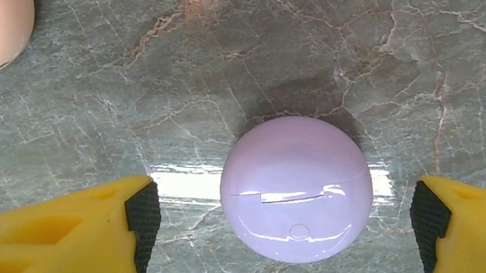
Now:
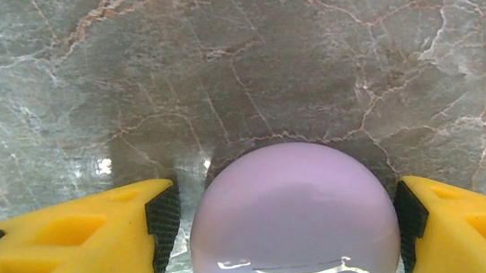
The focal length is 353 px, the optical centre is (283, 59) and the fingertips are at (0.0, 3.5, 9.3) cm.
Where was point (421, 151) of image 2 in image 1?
[390, 122]
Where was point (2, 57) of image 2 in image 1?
[93, 65]
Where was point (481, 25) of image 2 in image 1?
[424, 23]
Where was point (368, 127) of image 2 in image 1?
[347, 105]
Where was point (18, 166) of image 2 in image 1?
[102, 142]
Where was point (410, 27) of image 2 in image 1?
[370, 28]
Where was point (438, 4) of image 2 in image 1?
[389, 10]
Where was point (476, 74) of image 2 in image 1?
[425, 60]
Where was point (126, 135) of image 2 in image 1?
[174, 117]
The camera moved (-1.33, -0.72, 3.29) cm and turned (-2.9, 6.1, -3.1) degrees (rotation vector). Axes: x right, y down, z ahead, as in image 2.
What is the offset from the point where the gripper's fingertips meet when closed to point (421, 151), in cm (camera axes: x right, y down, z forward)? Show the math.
Same point in image 1: (390, 122)
Lens distortion: small
Without the rotation = (390, 122) rotated by (2.9, -6.1, 3.1) degrees = (347, 107)
Shift in x = 347 - 421 = -74 px
Pixels from centre = 347 - 283 = 64 px
Depth = (focal length * move right - pixels from centre * move ahead) / shift = (353 * (-1.33) - 64 * 3.29) / (-74) = (-469.49 - 210.56) / (-74) = -680.05 / (-74) = 9.2 cm
Right of the camera = (x - centre x) * depth / focal length = (421 - 283) * 9.2 / 353 = 3.6 cm
Down from the camera = (y - centre y) * depth / focal length = (151 - 59) * 9.2 / 353 = 2.4 cm
Offset = (right, down, depth) - fingertips = (3.6, 2.4, 9.2) - (0.0, 3.5, 9.3) = (3.6, -1.1, -0.1) cm
Between the fingers? maybe
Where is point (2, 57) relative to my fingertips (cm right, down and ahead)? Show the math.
Same point in image 1: (93, 65)
Lens distortion: small
Without the rotation = (93, 65) rotated by (2.9, -6.1, 3.1) degrees = (42, 35)
Shift in x = 42 - 2 = 40 px
Pixels from centre = 42 - 283 = -241 px
Depth = (focal length * move right - pixels from centre * move ahead) / shift = (353 * (-1.33) - (-241) * 3.29) / 40 = (-469.49 - (-792.89)) / 40 = 323.4 / 40 = 8.1 cm
Right of the camera = (x - centre x) * depth / focal length = (2 - 283) * 8.1 / 353 = -6.4 cm
Down from the camera = (y - centre y) * depth / focal length = (57 - 59) * 8.1 / 353 = 0.0 cm
Offset = (right, down, depth) - fingertips = (-6.4, 0.0, 8.1) - (0.0, 3.5, 9.3) = (-6.4, -3.5, -1.2) cm
Between the fingers? no
